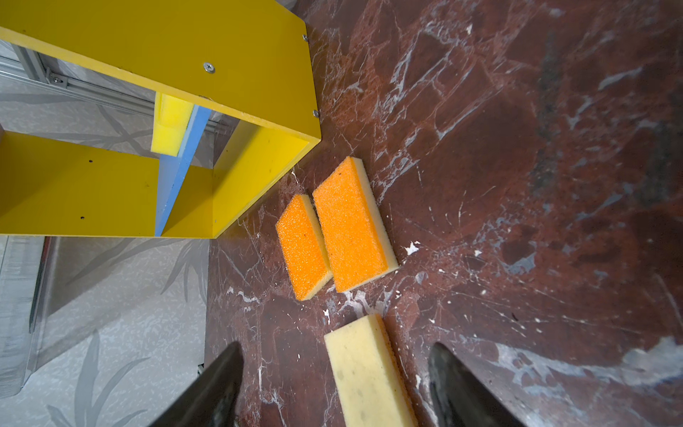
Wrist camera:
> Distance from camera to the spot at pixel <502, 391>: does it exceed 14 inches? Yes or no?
no
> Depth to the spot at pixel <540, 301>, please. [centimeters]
about 14.1 centimeters
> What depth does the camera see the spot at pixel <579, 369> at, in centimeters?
about 12.7 centimeters
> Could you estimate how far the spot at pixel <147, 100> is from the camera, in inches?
about 27.9 inches
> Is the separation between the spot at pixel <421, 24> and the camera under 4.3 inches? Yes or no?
no
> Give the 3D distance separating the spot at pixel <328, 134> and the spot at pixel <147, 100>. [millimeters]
about 705 millimeters
